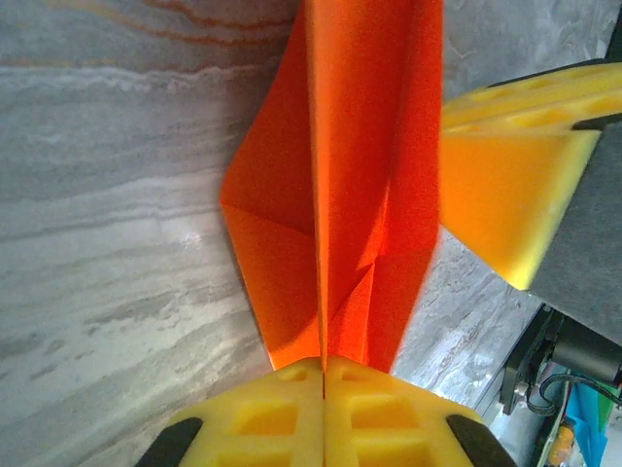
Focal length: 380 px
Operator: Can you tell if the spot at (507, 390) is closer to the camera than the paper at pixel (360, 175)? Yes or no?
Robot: no
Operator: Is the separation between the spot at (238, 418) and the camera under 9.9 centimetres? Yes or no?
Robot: yes
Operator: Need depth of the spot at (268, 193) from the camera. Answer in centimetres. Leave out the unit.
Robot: 7.6
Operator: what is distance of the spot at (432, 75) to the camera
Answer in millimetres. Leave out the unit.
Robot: 86
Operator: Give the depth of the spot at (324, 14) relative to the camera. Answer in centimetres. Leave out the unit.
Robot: 7.3
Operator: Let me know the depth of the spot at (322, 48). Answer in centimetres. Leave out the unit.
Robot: 7.5
